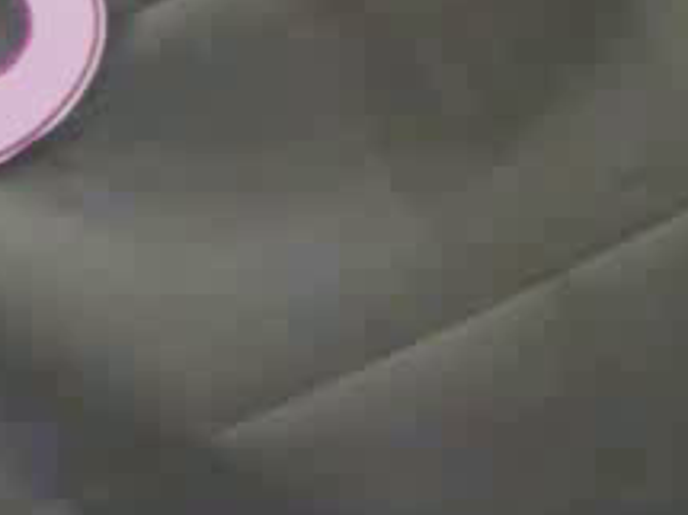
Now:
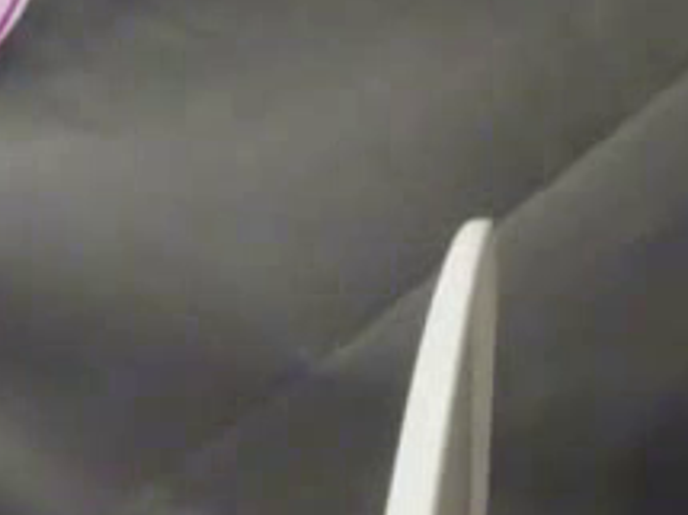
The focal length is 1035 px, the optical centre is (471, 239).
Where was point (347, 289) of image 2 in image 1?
[248, 390]
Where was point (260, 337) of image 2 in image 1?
[174, 409]
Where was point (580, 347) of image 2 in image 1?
[400, 465]
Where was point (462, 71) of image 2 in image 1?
[367, 246]
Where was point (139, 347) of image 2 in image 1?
[77, 392]
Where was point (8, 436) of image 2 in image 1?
out of view
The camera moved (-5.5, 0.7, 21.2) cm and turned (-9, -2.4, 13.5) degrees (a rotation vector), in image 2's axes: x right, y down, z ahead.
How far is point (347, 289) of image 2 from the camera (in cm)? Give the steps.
Match in image 1: (248, 390)
Lens distortion: too large to triangulate
Depth ≈ 63.9 cm
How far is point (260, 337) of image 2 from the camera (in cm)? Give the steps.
Match in image 1: (174, 409)
Lens distortion: too large to triangulate
Depth ≈ 64.8 cm
